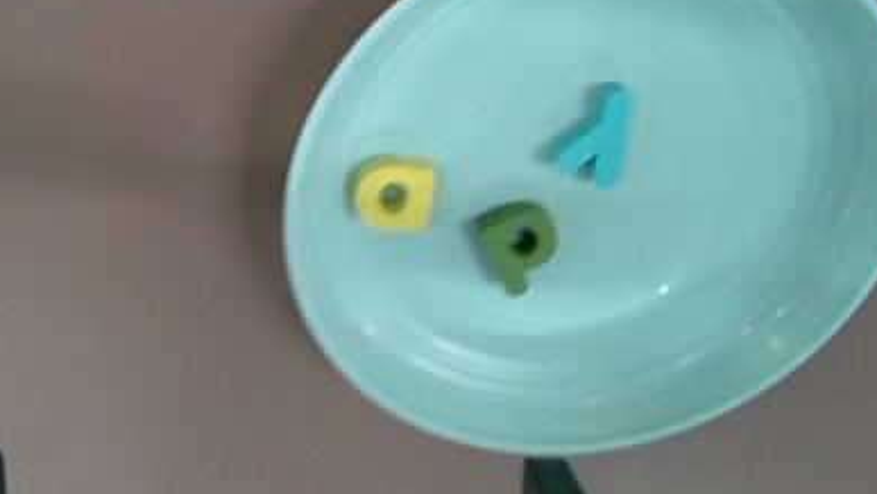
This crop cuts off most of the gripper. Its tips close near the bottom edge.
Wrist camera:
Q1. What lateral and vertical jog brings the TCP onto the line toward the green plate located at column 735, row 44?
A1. 13.7 cm to the right, 8.2 cm up.

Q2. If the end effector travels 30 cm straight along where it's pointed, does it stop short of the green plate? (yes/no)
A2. No.

